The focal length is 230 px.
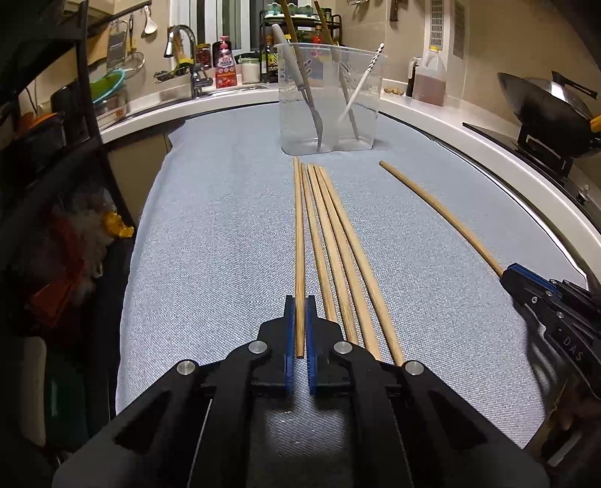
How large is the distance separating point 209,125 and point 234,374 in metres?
0.540

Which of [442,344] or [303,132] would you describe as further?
[303,132]

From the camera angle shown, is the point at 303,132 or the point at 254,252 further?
the point at 303,132

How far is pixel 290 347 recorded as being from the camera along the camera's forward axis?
0.078m

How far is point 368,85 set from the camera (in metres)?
0.264

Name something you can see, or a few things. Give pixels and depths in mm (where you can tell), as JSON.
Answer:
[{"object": "mat", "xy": [225, 225], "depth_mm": 186}, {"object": "clear container", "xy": [331, 101]}]

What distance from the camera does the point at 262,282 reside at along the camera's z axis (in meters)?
0.143

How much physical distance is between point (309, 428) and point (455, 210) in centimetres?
24.1

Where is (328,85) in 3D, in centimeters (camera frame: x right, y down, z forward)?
(3.6, -20.8, 25.1)

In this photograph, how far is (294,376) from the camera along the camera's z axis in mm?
101

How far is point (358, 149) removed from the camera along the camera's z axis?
0.319 metres

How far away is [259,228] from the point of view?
0.597ft

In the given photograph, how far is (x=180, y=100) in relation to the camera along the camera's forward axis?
80.3cm

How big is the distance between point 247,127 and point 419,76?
698 millimetres

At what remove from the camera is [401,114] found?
1.474 ft

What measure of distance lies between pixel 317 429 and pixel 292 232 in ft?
0.452

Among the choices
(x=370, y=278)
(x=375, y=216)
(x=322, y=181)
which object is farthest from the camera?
(x=322, y=181)

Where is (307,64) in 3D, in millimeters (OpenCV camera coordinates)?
(8, -221, 221)
